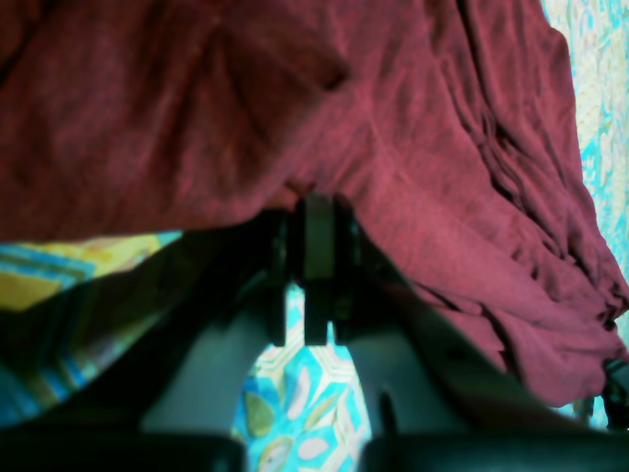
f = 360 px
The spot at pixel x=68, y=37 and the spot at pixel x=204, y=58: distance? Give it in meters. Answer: 0.031 meters.
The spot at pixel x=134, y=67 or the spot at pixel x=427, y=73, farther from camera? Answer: The spot at pixel x=427, y=73.
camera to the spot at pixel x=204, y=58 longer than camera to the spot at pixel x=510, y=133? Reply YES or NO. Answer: NO.
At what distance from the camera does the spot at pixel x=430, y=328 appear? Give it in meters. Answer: 0.069 meters.
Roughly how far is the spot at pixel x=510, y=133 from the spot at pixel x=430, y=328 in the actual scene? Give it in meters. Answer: 0.197 meters.
